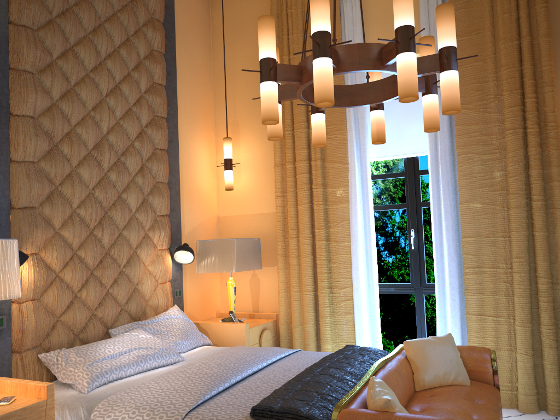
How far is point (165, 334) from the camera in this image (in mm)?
3774

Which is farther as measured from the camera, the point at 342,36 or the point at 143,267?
the point at 342,36

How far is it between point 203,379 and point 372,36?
3.39m

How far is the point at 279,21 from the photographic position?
4748 millimetres

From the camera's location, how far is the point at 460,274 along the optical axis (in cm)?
403

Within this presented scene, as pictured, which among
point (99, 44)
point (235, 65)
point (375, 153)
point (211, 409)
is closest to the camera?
point (211, 409)

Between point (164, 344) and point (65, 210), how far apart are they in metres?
1.15

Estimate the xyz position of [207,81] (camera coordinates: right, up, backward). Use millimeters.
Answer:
(-771, 1472, -5157)

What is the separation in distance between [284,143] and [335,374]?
2557 millimetres

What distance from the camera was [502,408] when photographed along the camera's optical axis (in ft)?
12.4

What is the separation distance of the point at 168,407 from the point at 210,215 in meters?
2.78

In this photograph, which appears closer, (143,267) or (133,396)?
(133,396)

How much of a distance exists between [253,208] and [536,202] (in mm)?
2570

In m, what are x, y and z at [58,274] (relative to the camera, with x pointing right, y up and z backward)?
(-1.49, -0.36, -3.25)

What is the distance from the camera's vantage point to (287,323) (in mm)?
4585

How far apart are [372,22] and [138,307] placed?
10.8 ft

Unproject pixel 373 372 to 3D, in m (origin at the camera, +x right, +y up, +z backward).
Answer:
(0.52, -0.84, -2.68)

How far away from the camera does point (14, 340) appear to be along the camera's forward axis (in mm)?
2939

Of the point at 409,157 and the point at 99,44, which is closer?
the point at 99,44

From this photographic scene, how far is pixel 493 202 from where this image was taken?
3.88 meters

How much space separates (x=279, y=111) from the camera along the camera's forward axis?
275 centimetres

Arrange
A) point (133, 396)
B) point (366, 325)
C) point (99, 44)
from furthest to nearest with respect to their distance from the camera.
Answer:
point (366, 325) → point (99, 44) → point (133, 396)

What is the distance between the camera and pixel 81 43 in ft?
11.6
